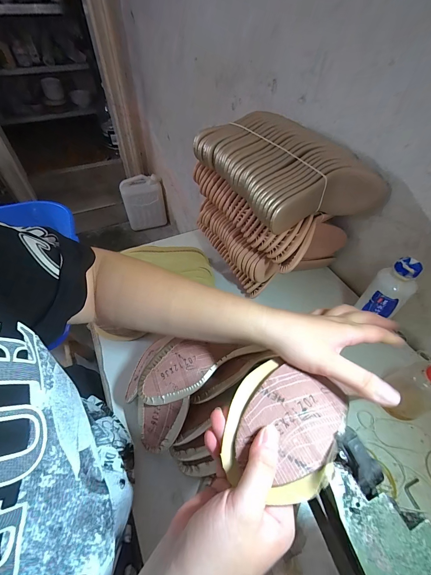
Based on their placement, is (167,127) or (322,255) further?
(167,127)

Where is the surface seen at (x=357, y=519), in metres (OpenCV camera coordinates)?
(0.105, 0.172, 0.190)

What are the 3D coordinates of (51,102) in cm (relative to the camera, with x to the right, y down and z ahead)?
(-131.1, -147.3, 205.6)

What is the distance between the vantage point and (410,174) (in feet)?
1.274

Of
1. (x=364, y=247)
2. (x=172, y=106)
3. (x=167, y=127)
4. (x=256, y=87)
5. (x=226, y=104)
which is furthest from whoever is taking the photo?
(x=167, y=127)

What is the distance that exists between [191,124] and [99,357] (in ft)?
3.271

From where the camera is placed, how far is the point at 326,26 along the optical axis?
422mm

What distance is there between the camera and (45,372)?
0.208 meters

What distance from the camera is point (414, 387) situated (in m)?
0.359

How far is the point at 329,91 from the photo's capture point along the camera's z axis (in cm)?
46.1

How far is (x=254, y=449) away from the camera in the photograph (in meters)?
0.204

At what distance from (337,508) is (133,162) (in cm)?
208.6

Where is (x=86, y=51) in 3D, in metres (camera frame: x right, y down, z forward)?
(-0.947, -1.735, 1.896)

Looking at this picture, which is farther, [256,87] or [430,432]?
[256,87]

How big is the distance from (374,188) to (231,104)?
0.527 metres

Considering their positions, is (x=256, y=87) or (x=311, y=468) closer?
(x=311, y=468)

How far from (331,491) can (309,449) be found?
0.107ft

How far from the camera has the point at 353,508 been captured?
19.4cm

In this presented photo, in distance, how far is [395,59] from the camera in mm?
355

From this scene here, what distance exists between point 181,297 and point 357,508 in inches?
9.06

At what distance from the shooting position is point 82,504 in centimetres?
20.6

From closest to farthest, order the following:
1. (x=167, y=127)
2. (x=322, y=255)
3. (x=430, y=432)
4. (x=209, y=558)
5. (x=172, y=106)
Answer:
(x=209, y=558) → (x=430, y=432) → (x=322, y=255) → (x=172, y=106) → (x=167, y=127)

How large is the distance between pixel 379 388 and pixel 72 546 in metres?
0.268
